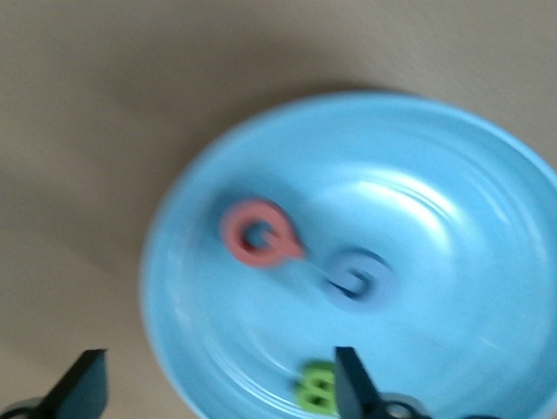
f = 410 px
What lateral correction lines the TCP up with the blue plate seen at x=403, y=182? Right 8.1cm
What is the forward (approach-axis) distance from the jaw tips to the blue plate seen at x=403, y=182? Roughly 2.3cm
Relative to the claw's center line in the wrist camera, how far up or down is the blue plate seen at x=403, y=182? Up 7.0cm
